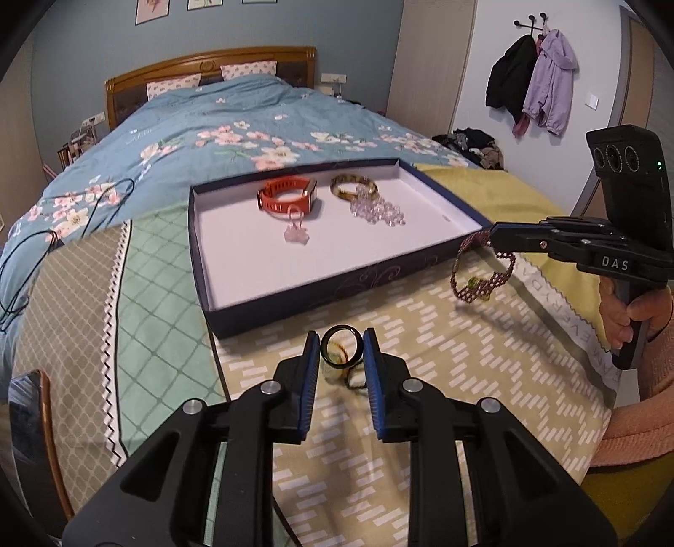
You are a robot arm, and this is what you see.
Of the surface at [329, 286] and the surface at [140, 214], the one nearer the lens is the surface at [329, 286].
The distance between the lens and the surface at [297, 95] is 1473 mm.
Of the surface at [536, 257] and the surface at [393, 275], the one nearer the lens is the surface at [393, 275].
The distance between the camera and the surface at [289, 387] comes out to 83 mm.
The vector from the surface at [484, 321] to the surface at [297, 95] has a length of 1835 mm.
